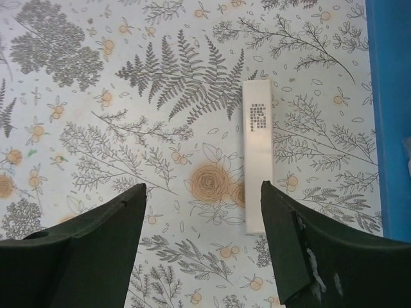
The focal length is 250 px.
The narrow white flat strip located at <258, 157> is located 0.113 m from the end effector's fingertips.
